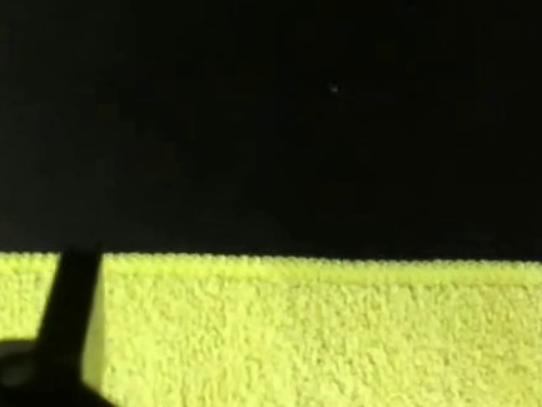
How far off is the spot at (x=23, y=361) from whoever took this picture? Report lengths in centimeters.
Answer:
about 11.5 cm
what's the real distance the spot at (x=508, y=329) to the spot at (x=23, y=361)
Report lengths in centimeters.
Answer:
about 16.4 cm
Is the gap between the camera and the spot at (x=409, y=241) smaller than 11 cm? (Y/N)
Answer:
N
